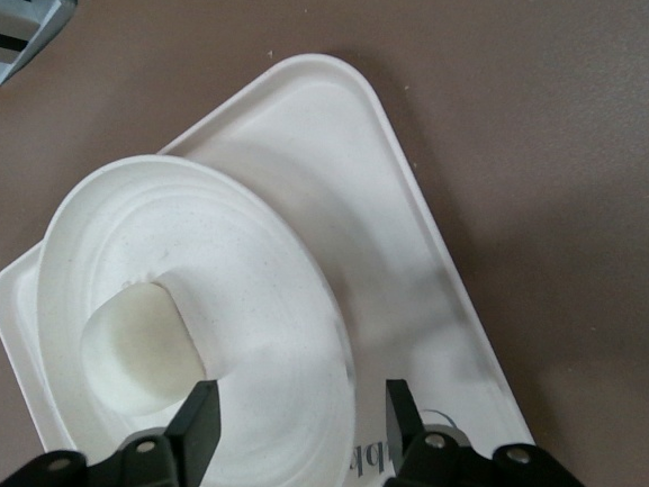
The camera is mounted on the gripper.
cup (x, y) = Cup not visible.
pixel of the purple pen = No purple pen visible.
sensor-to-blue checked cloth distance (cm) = Not in view.
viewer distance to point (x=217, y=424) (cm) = 15.7
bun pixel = (x=137, y=341)
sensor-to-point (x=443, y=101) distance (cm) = 16.6
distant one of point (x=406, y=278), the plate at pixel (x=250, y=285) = plate at pixel (x=250, y=285)
